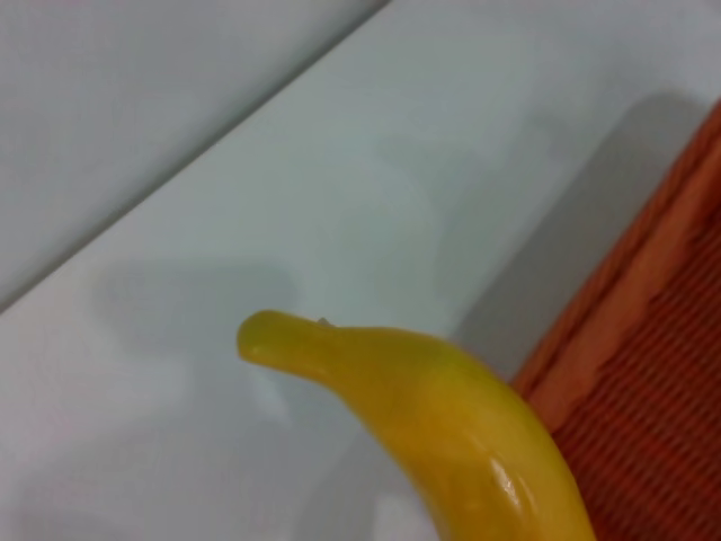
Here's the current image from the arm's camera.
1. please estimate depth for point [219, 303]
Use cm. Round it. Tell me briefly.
Around 39 cm.
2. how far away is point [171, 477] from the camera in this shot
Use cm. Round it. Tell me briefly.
Point [171, 477] sits about 36 cm away.
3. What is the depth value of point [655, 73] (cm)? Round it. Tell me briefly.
Point [655, 73] sits about 45 cm away.
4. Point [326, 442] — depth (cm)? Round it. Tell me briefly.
It's roughly 36 cm from the lens.
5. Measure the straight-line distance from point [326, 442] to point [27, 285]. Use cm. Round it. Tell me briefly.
That's roughly 19 cm.
